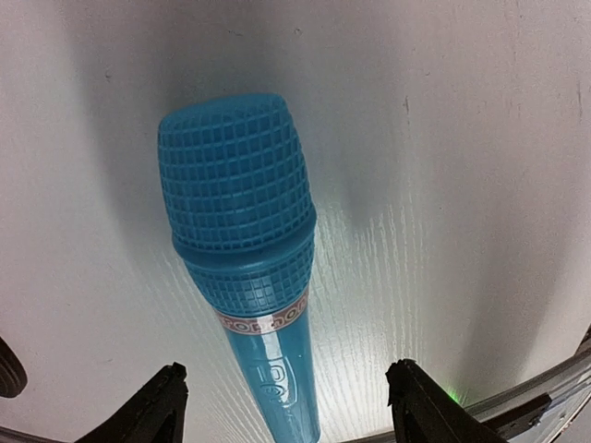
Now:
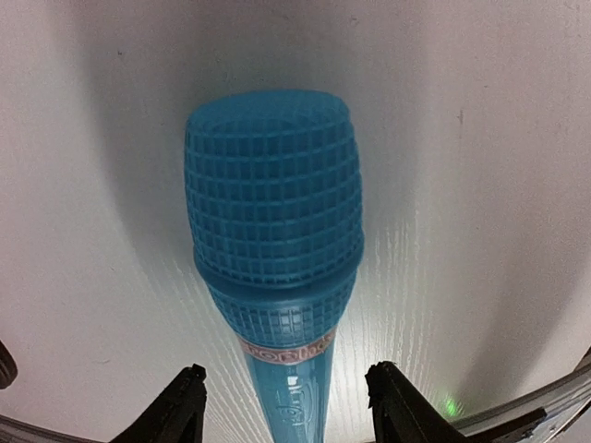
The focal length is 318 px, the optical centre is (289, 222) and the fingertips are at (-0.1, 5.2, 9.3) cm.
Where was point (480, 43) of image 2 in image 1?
[417, 36]
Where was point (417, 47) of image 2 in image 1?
[358, 47]
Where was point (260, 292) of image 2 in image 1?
[220, 258]
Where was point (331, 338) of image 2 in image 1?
[297, 309]
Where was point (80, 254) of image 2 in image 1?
[81, 254]
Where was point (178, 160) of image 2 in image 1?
[156, 160]
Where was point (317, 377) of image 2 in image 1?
[294, 351]
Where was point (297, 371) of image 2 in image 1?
[272, 342]
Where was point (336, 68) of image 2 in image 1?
[287, 74]
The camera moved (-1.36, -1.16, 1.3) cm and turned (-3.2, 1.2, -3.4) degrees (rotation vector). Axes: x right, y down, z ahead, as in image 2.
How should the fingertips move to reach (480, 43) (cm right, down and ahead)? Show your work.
In image 1: (417, 36)
Lens distortion: too large to triangulate
Depth ≈ 7.9 cm
Right of the camera ≈ 6.2 cm
Down from the camera ≈ -5.8 cm
Offset = (right, down, depth) − fingertips = (6.2, -5.8, 7.9) − (-0.1, 5.2, 9.3) = (6.3, -11.0, -1.4) cm
Is that point where the fingertips would close? no
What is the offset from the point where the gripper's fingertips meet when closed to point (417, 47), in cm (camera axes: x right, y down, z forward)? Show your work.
In image 1: (358, 47)
Lens distortion: too large to triangulate
Depth ≈ 8.1 cm
Right of the camera ≈ 3.9 cm
Down from the camera ≈ -5.3 cm
Offset = (right, down, depth) − fingertips = (3.9, -5.3, 8.1) − (-0.1, 5.2, 9.3) = (4.0, -10.5, -1.2) cm
Is that point where the fingertips would close? no
